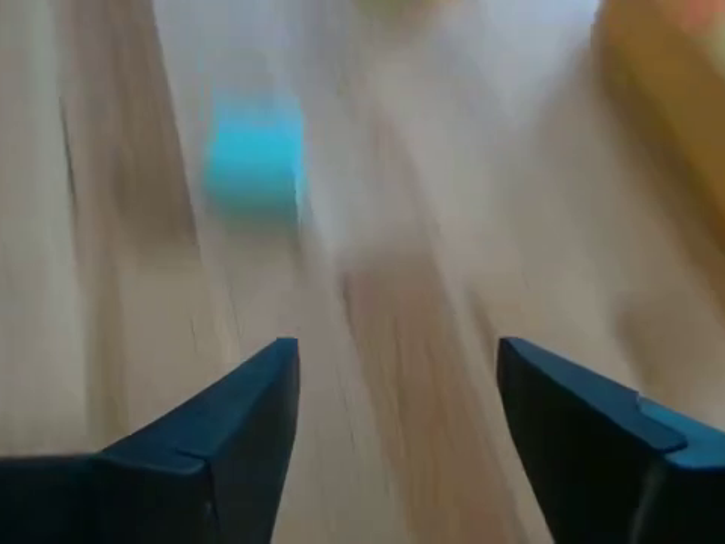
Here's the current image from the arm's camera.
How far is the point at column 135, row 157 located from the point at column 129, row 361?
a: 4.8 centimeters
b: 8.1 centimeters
b

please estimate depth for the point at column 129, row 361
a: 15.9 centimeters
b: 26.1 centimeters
a

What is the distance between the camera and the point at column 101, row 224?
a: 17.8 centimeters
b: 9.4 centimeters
a

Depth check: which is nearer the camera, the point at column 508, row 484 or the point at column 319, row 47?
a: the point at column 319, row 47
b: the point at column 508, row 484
b

